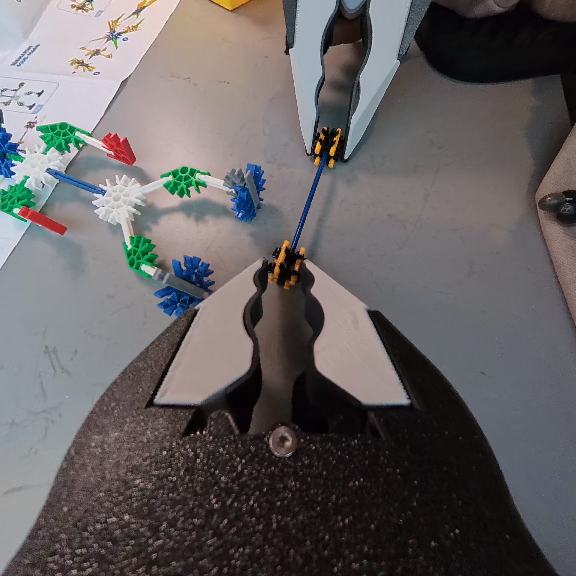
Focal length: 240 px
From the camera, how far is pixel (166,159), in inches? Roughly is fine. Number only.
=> 8
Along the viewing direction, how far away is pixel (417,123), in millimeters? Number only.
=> 214
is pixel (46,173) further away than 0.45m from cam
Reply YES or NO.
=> NO
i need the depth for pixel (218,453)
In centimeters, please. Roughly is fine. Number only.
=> 5
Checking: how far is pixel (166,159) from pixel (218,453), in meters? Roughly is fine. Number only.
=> 0.23
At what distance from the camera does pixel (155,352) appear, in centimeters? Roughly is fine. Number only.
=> 8
